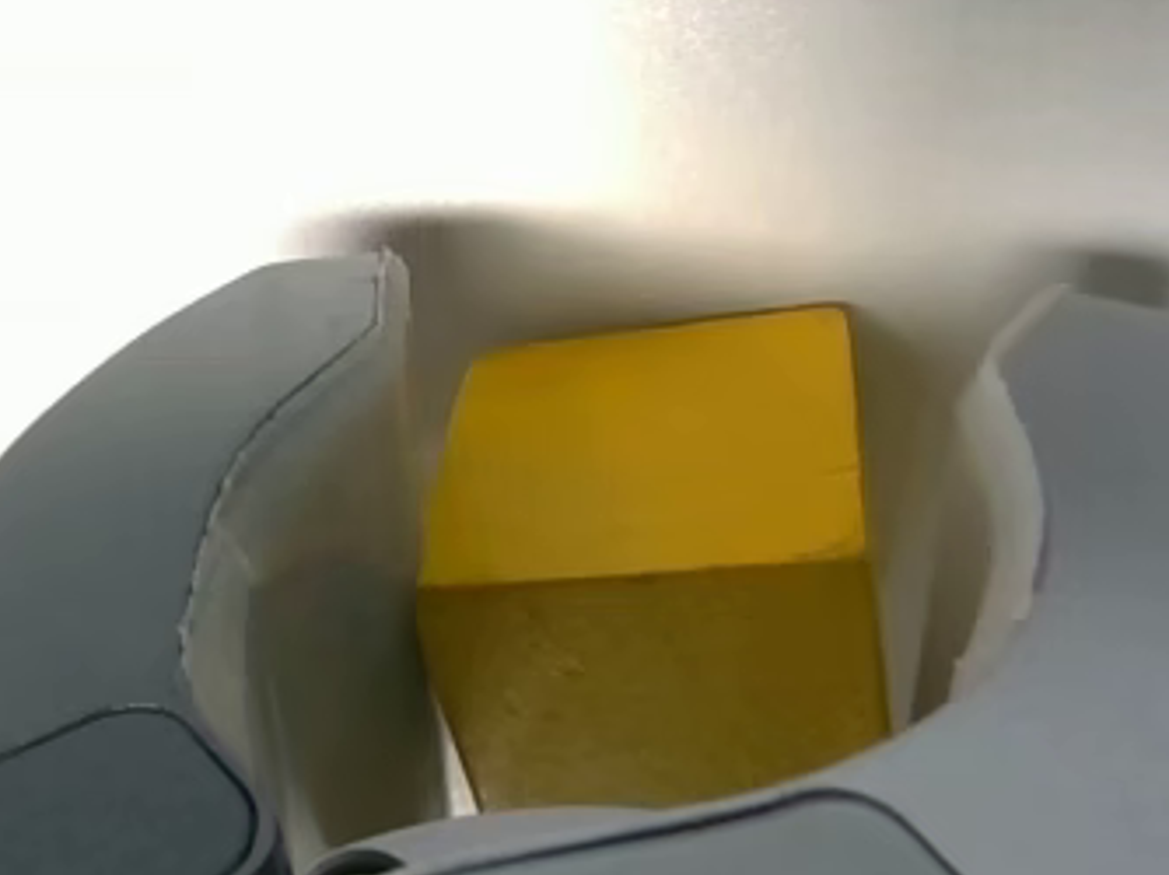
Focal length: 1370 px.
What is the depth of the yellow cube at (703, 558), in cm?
11.4
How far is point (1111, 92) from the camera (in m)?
0.126
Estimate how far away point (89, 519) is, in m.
0.090
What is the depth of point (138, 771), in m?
0.072
